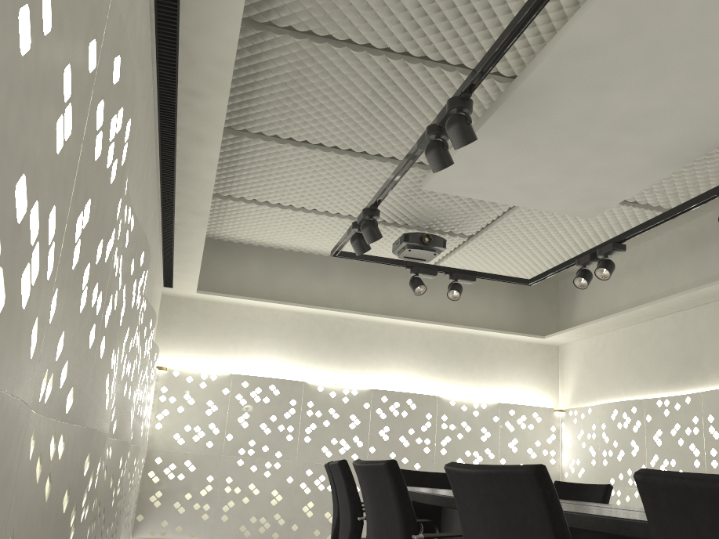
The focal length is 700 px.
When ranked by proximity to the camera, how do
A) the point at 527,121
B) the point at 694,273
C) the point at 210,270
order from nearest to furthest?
the point at 527,121
the point at 694,273
the point at 210,270

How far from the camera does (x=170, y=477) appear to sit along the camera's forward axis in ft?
18.0

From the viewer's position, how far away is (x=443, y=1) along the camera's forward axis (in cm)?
273

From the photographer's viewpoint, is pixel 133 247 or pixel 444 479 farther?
pixel 444 479

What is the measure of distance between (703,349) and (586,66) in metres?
3.09

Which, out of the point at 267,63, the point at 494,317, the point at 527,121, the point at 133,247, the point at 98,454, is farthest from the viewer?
the point at 494,317

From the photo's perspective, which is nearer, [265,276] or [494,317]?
[265,276]

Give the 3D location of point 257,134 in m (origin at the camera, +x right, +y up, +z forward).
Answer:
(-0.58, 0.77, 3.97)

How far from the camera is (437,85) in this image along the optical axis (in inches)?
130

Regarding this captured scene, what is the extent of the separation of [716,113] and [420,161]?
2.04 metres

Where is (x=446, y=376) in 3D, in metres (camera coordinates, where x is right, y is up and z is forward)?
(0.79, -0.97, 6.29)

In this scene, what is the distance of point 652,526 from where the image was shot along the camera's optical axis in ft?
3.97

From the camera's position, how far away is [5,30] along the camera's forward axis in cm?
59

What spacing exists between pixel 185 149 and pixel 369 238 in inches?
42.5

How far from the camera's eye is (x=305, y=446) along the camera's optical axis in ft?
18.6

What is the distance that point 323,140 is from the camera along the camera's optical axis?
3914 mm

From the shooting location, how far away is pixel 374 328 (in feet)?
20.4

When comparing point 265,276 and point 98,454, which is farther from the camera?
point 265,276

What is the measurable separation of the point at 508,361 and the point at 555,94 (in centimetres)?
416

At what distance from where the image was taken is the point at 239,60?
3.22 metres

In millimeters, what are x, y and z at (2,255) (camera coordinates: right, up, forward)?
(-324, 13, 627)

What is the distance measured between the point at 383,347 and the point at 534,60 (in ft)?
13.0

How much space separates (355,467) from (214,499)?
3411 mm
